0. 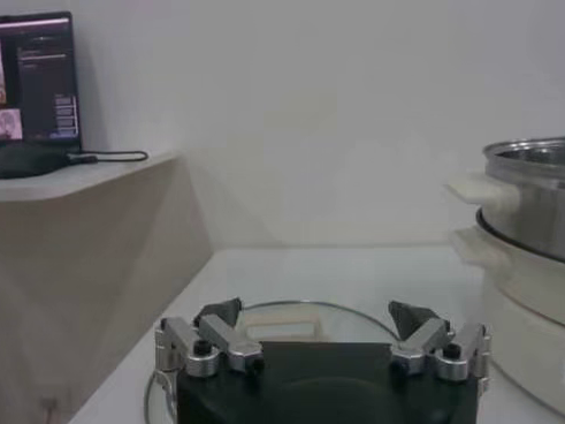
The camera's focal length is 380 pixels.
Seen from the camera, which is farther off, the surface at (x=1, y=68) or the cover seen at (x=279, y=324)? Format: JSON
{"answer": "surface at (x=1, y=68)"}
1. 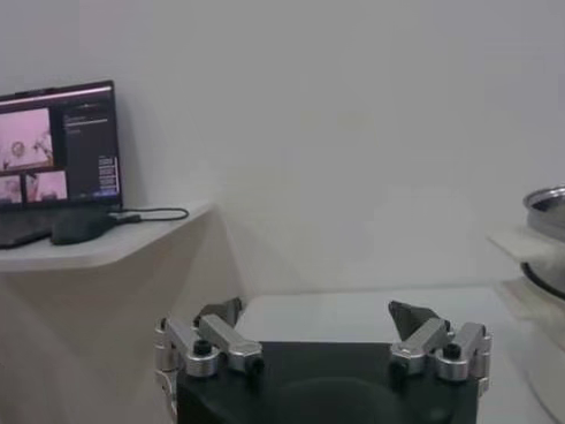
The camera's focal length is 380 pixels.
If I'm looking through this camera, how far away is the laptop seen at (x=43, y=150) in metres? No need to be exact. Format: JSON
{"answer_m": 0.79}
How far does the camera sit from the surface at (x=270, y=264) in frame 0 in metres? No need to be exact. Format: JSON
{"answer_m": 0.70}
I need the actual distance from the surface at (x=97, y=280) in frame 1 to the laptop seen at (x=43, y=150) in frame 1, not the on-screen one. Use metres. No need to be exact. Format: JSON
{"answer_m": 0.30}
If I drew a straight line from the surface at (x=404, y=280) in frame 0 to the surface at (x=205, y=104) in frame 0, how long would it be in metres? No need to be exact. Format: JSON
{"answer_m": 0.48}
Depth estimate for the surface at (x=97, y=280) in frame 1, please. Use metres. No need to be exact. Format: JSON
{"answer_m": 0.87}
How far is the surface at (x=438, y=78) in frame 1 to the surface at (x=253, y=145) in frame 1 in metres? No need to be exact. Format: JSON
{"answer_m": 0.36}
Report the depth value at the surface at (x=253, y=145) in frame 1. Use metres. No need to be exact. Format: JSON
{"answer_m": 0.75}
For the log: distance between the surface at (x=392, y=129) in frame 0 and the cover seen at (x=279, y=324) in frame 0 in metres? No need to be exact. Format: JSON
{"answer_m": 0.45}
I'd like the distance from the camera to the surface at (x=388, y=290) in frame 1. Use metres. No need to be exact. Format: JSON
{"answer_m": 0.73}
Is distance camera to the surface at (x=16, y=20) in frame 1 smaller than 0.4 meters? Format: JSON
{"answer": false}
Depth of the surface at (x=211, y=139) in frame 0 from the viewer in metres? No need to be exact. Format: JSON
{"answer_m": 0.75}
